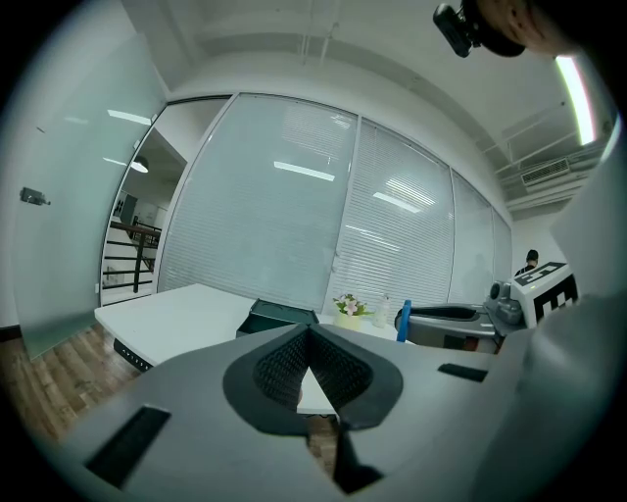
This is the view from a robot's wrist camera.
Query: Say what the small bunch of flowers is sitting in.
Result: The flowers are in a pale yellow pot.
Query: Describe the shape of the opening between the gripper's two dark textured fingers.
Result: It is shaped like an upside-down V, narrowing to a point at the top.
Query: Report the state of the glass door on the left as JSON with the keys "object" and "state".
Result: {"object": "glass door", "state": "open"}
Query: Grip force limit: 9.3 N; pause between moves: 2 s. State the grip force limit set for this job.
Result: 9.3 N
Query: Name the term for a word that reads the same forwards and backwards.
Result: A palindrome
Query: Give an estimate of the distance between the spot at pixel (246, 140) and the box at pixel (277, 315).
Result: 46 inches.
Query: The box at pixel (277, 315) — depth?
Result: 21 inches.
